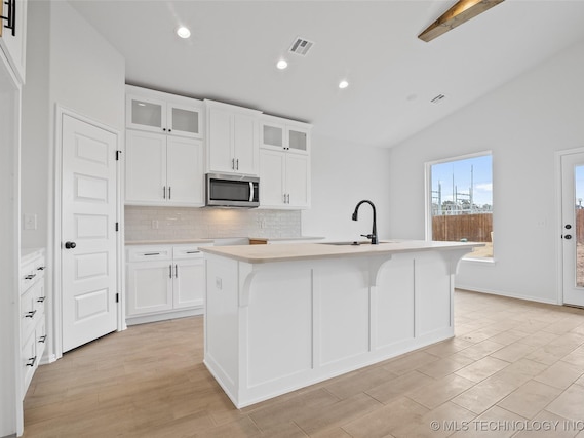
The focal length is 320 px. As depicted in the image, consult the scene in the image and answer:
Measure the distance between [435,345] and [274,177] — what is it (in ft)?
9.64

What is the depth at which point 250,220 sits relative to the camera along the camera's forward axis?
482 centimetres

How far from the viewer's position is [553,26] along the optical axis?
12.4 ft

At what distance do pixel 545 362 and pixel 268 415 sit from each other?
219cm

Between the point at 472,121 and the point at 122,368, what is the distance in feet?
18.7

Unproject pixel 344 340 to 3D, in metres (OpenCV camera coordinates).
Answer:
(0.37, 0.86, 2.24)

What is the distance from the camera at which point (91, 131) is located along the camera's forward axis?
2924 mm

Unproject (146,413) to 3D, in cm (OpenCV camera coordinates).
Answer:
(-83, 110, 178)

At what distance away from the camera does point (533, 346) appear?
2777 millimetres

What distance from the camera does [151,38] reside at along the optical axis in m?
3.14

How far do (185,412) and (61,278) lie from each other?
5.55 feet

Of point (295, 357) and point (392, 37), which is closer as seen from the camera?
point (295, 357)

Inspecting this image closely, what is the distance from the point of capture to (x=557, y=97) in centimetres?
423

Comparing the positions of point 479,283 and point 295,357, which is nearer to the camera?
point 295,357

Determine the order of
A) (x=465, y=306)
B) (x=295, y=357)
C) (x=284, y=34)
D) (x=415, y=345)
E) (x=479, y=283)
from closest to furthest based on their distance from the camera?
(x=295, y=357) → (x=415, y=345) → (x=284, y=34) → (x=465, y=306) → (x=479, y=283)

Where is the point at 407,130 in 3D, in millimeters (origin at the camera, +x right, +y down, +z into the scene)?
(2152, -1640, 5873)

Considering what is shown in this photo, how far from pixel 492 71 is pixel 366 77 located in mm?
1846

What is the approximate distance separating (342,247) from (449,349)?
138cm

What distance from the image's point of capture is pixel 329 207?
18.6ft

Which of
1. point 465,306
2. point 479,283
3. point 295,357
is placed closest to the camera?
point 295,357

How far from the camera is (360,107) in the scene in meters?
4.87

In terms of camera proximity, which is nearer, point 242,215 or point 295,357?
point 295,357

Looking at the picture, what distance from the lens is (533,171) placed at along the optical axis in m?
4.46
